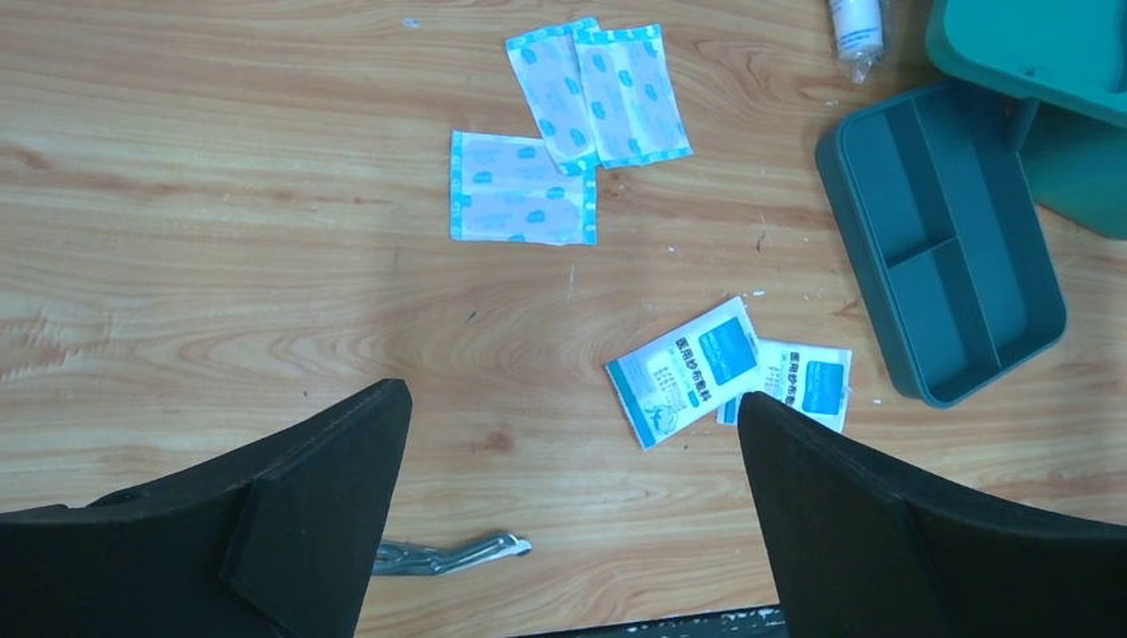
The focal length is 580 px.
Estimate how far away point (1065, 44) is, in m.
0.354
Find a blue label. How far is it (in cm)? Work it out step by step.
Pixel: (726, 344)
Edge pixels: (715, 329), (740, 374)
Size in pixels = √((740 − 715)² + (374 − 329)²) = 51 px
Actual size ≈ 3.5 cm
Distance from the camera = focal length × actual size / size in pixels = 580 × 3.5 / 51 = 39.8 cm
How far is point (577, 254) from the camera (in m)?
0.353
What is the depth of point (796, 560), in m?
0.108
